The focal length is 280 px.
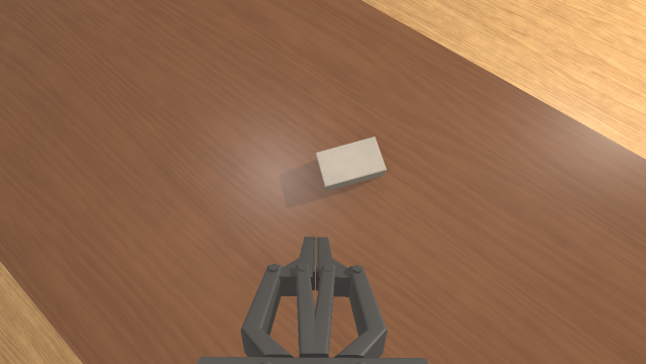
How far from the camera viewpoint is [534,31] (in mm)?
1377

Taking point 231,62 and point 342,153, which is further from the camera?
point 231,62

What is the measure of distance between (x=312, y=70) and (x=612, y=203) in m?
0.348

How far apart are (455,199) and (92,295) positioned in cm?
38.7

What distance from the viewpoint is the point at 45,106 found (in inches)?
13.89

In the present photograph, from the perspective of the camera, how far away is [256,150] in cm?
31.9

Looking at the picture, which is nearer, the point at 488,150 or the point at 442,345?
the point at 442,345

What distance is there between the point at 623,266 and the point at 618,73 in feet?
5.257

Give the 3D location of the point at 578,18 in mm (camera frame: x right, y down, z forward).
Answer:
(1270, -809, 1382)

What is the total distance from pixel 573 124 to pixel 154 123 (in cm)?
47.9

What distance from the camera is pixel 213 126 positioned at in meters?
0.331

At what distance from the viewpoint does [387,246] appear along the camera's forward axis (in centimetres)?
28.1

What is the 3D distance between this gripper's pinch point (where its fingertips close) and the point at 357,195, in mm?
132

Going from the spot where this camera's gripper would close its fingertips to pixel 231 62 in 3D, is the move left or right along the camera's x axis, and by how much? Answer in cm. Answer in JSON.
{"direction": "left", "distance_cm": 11.2}

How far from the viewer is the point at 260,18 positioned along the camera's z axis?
369 mm

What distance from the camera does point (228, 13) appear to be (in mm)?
375

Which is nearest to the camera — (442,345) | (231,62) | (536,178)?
(442,345)

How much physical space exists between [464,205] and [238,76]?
0.988 ft

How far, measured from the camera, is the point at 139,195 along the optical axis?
1.025 feet

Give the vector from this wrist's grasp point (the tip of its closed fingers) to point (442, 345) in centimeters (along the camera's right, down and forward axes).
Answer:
(11.4, 10.9, 8.1)

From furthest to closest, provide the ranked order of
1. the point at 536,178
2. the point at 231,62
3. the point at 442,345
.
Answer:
1. the point at 231,62
2. the point at 536,178
3. the point at 442,345

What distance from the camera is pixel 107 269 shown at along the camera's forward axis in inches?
11.51

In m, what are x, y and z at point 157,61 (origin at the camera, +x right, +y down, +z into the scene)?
(-0.215, -0.156, 0.361)

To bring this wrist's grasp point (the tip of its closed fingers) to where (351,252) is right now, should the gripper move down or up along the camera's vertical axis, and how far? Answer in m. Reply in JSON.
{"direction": "down", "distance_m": 0.032}

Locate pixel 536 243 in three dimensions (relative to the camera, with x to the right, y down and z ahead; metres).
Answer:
(0.209, 0.061, 0.273)

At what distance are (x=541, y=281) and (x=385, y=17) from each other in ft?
1.126
